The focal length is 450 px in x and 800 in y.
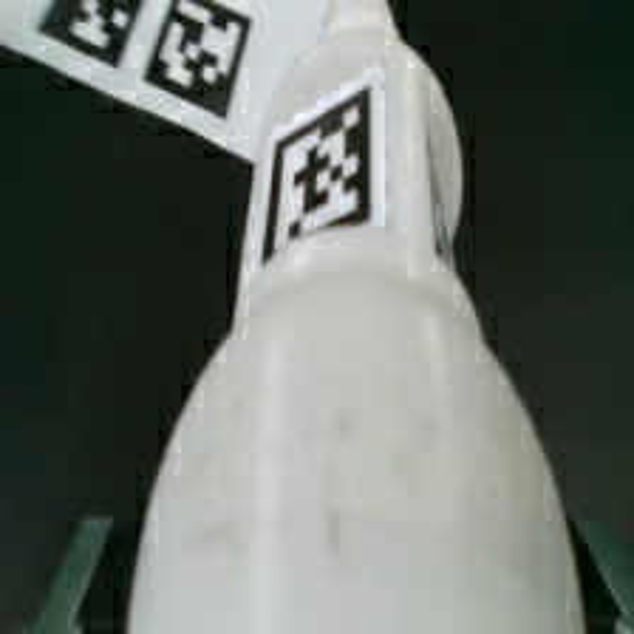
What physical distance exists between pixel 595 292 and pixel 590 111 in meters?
0.08

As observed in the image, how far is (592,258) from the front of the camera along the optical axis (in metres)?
0.25

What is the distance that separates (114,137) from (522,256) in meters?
0.22

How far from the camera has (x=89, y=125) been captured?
0.23m

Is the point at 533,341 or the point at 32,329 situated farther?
the point at 533,341

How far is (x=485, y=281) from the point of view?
0.23 meters

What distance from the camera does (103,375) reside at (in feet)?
0.65

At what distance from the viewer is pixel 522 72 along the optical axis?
0.934ft

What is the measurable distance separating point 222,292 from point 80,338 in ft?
0.20

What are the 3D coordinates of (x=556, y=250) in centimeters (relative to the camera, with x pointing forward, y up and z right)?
(24.6, 1.9, 12.8)

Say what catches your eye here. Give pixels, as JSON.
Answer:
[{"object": "rounded white bulb", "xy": [341, 425]}, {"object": "square tag", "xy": [321, 171]}]

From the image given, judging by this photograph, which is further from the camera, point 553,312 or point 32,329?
point 553,312

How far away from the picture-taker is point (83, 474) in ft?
0.60

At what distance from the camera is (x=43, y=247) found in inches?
8.33

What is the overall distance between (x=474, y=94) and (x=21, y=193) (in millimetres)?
250

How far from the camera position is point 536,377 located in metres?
0.22

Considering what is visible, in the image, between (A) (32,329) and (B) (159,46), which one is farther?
(B) (159,46)

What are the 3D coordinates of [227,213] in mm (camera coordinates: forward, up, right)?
(229, 28, -48)
